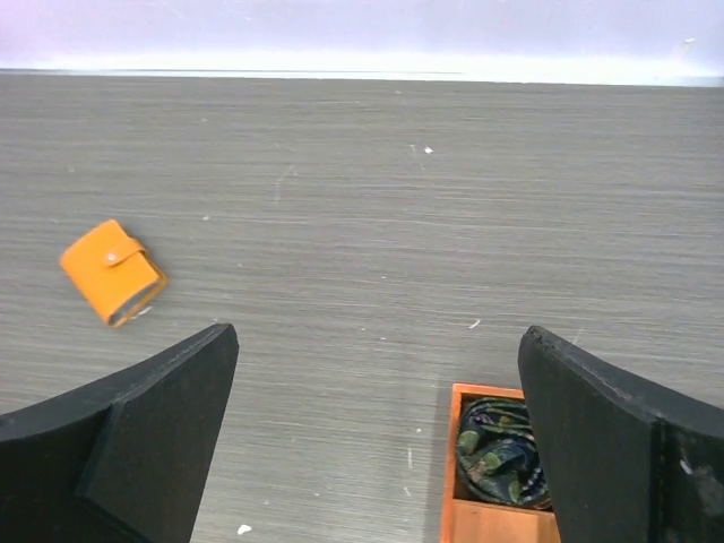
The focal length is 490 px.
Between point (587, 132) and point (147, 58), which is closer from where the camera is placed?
point (587, 132)

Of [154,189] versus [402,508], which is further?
[154,189]

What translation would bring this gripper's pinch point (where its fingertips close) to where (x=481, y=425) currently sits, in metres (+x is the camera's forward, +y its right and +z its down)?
(0.211, 0.086, 0.096)

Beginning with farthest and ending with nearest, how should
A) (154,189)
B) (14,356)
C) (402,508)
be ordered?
(154,189)
(14,356)
(402,508)

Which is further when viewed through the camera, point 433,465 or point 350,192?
point 350,192

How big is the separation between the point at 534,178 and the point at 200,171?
1.251ft

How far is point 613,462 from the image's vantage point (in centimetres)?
8.7

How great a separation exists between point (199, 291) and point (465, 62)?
40.3cm

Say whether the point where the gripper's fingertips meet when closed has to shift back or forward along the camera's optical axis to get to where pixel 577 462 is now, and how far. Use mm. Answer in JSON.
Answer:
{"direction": "back", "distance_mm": 46}

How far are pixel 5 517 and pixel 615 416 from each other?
3.69 inches

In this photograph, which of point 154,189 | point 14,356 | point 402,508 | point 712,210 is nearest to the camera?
point 402,508

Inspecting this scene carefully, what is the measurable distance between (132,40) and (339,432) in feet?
1.804

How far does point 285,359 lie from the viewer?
475 mm

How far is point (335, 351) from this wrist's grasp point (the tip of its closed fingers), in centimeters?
32.8

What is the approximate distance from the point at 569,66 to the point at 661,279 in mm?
273

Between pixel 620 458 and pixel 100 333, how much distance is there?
0.534 metres

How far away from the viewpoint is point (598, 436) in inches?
3.62

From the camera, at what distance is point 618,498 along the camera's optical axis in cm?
8.5

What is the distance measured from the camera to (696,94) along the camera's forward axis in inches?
21.10

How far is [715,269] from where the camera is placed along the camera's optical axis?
1.479 ft

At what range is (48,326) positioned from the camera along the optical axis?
0.526m

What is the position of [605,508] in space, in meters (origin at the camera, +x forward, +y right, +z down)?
(0.090, 0.046, 0.045)

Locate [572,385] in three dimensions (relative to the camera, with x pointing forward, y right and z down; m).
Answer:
(0.105, 0.047, 0.025)

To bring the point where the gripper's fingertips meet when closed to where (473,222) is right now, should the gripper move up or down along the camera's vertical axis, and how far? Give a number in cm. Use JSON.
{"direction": "up", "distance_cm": 7.1}

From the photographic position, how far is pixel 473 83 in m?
0.586

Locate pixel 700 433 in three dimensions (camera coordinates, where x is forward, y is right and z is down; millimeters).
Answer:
(64, 47, 22)

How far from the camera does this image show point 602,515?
9.1cm
